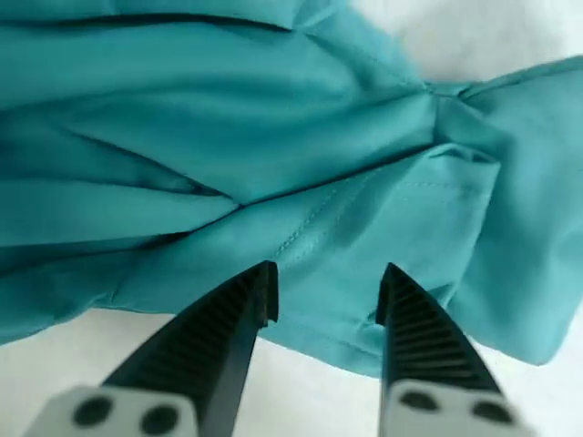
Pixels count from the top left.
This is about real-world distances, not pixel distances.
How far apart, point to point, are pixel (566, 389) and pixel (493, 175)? Close to 12.4 centimeters.
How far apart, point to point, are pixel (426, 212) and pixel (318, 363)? Close to 9.2 centimeters.
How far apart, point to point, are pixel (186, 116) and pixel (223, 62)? Close to 2.3 centimeters.
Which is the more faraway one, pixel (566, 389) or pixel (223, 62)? Pixel (566, 389) is deeper.
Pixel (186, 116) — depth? 14.8 centimeters.
